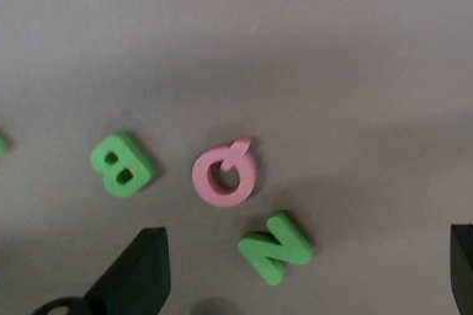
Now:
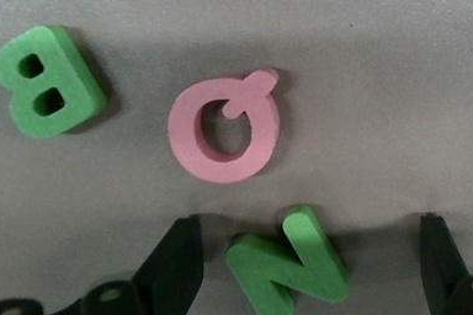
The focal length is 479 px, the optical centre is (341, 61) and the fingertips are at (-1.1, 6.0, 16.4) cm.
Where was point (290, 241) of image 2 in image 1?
[272, 233]
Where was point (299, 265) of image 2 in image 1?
[280, 245]
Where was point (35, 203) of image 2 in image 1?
[126, 232]
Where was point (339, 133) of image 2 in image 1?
[292, 167]
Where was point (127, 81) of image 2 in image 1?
[165, 155]
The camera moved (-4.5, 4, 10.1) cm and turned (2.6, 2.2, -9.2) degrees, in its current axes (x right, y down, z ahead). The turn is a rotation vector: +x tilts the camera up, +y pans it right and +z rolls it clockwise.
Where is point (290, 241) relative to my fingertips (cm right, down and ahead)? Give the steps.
In image 1: (272, 233)
Lens distortion: small
With the camera's turn undone = (272, 233) rotated by (-2.6, -2.2, 9.2) degrees = (223, 244)
Disparity in x = 223 − 290 = -67 px
Pixels from centre = 223 − 341 = -118 px
Depth = (focal length × move right − pixels from centre × move ahead) ÷ disparity = (479 × (-4.5) − (-118) × 10.1) ÷ (-67) = (-2155.5 − (-1191.8)) ÷ (-67) = -963.7 ÷ (-67) = 14.4 cm
Right of the camera = (x − centre x) × depth ÷ focal length = (290 − 341) × 14.4 ÷ 479 = -1.5 cm
Down from the camera = (y − centre y) × depth ÷ focal length = (241 − 61) × 14.4 ÷ 479 = 5.4 cm
Offset = (right, down, depth) − fingertips = (-1.5, 5.4, 14.4) − (-1.1, 6.0, 16.4) = (-0.4, -0.6, -2.0) cm
Would closing now pinch that exact spot? yes
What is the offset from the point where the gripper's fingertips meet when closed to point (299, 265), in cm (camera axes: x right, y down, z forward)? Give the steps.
In image 1: (280, 245)
Lens distortion: small
With the camera's turn undone = (280, 245) rotated by (-2.6, -2.2, 9.2) degrees = (229, 258)
Disparity in x = 229 − 299 = -70 px
Pixels from centre = 229 − 341 = -112 px
Depth = (focal length × move right − pixels from centre × move ahead) ÷ disparity = (479 × (-4.5) − (-112) × 10.1) ÷ (-70) = (-2155.5 − (-1131.2)) ÷ (-70) = -1024.3 ÷ (-70) = 14.6 cm
Right of the camera = (x − centre x) × depth ÷ focal length = (299 − 341) × 14.6 ÷ 479 = -1.3 cm
Down from the camera = (y − centre y) × depth ÷ focal length = (265 − 61) × 14.6 ÷ 479 = 6.2 cm
Offset = (right, down, depth) − fingertips = (-1.3, 6.2, 14.6) − (-1.1, 6.0, 16.4) = (-0.2, 0.2, -1.8) cm
Would closing now pinch that exact spot? yes
